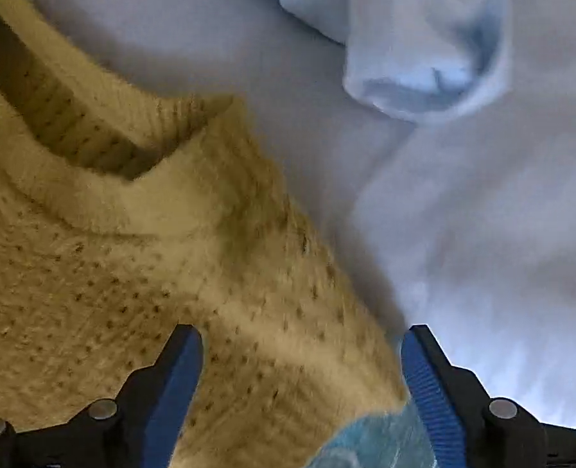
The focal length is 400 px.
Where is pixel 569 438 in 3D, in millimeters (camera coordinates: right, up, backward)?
(63, -47, -63)

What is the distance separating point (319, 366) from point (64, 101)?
0.478ft

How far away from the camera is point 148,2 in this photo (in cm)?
13.7

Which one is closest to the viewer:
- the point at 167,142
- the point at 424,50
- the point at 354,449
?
the point at 424,50

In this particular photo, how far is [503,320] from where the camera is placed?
14.7 cm

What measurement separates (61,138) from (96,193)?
3.2 centimetres

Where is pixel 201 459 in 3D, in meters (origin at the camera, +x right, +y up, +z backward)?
(-0.036, -0.093, -0.141)

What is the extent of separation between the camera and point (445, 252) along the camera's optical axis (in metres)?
0.145

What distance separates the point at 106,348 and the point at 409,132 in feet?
0.475

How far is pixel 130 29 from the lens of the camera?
0.139m

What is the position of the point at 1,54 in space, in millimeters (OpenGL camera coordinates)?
(-136, 83, -135)

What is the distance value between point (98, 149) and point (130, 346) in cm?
7.8

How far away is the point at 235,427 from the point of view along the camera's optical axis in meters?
0.145

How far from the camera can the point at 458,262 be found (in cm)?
14.5

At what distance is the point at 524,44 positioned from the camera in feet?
0.469

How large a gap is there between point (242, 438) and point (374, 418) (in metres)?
0.074

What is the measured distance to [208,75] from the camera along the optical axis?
0.141 meters

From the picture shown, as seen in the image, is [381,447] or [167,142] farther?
[381,447]

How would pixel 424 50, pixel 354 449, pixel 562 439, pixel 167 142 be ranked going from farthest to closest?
pixel 354 449, pixel 167 142, pixel 424 50, pixel 562 439

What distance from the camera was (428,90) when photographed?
0.124m

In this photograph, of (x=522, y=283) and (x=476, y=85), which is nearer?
(x=476, y=85)

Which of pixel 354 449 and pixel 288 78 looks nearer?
pixel 288 78

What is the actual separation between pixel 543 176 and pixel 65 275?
206 mm
